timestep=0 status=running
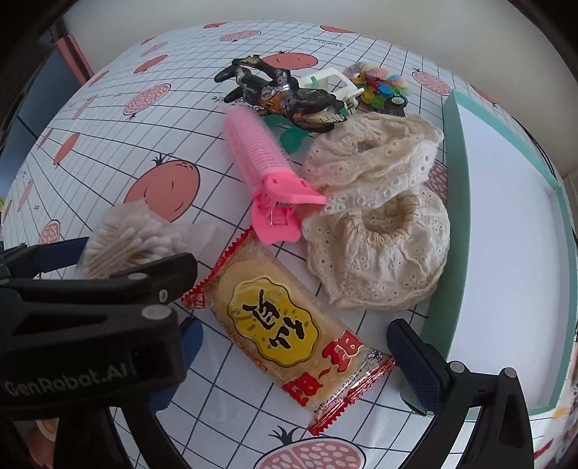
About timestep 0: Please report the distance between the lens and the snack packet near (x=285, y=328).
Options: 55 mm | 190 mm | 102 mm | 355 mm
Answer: 102 mm
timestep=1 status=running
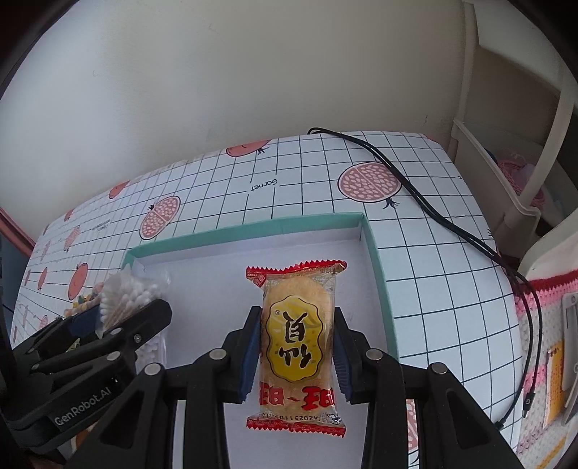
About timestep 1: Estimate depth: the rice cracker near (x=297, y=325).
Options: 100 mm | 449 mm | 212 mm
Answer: 100 mm
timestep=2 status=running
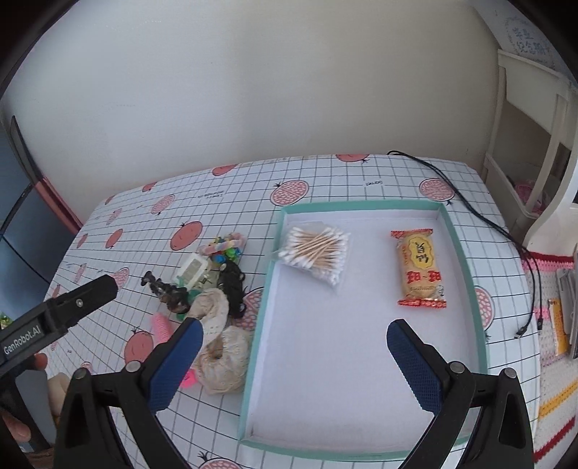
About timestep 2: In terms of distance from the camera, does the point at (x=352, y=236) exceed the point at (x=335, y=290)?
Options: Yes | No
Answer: Yes
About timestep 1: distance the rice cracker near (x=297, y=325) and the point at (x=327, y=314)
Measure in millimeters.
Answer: 15 mm
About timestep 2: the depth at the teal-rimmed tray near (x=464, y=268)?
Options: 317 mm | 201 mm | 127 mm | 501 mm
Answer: 201 mm
